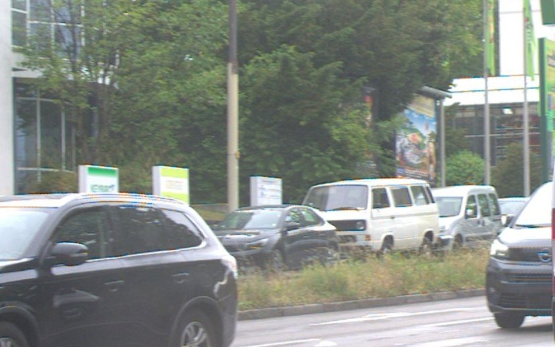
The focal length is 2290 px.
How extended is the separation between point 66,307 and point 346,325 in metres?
11.9

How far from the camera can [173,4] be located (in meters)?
52.8

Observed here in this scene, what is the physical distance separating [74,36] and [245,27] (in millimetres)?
4350

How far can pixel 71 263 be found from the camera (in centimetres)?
1767

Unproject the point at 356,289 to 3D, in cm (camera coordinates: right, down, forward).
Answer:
(121, 177, 3504)

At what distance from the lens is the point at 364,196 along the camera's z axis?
51.8 metres

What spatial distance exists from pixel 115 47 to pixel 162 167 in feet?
10.9

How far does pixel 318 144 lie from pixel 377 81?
2400 millimetres

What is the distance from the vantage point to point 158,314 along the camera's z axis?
18495mm

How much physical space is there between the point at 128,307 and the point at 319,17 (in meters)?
42.1

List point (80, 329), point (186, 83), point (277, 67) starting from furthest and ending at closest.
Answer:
point (277, 67), point (186, 83), point (80, 329)

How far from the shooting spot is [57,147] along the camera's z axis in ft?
184

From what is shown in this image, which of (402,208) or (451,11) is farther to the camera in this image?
(451,11)

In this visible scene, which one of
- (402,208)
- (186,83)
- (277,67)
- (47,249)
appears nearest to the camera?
(47,249)

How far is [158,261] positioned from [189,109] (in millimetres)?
42018

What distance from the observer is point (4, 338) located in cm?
1667

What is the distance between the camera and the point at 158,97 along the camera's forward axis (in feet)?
171

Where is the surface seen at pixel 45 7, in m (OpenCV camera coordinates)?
(-5.35, -3.81, 53.05)

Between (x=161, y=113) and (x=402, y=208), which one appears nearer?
(x=402, y=208)

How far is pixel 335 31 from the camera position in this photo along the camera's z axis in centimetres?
6014

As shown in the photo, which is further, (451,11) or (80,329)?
(451,11)

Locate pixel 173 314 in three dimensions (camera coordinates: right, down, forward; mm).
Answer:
(-847, 1139, 18614)

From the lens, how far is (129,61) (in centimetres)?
5283
